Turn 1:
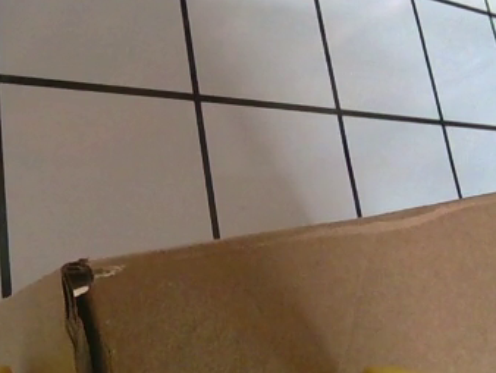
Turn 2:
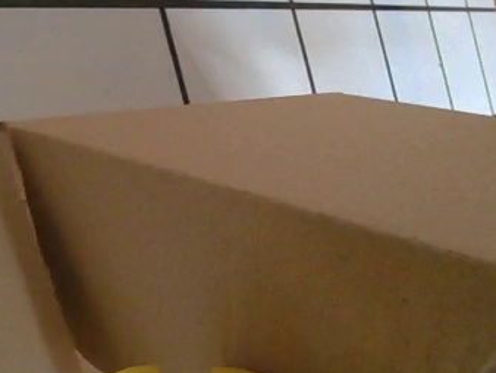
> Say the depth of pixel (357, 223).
about 7.2 centimetres
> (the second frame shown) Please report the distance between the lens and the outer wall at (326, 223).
about 7.4 centimetres
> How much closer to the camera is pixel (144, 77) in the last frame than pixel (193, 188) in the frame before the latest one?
5.7 centimetres
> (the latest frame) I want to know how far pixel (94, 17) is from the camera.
about 20.1 centimetres
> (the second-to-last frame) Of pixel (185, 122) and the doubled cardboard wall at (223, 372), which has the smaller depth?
the doubled cardboard wall at (223, 372)
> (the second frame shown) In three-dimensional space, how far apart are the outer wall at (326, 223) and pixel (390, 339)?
about 1.6 centimetres
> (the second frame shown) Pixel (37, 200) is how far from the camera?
about 11.5 centimetres
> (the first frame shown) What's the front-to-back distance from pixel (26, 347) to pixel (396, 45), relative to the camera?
about 31.6 centimetres
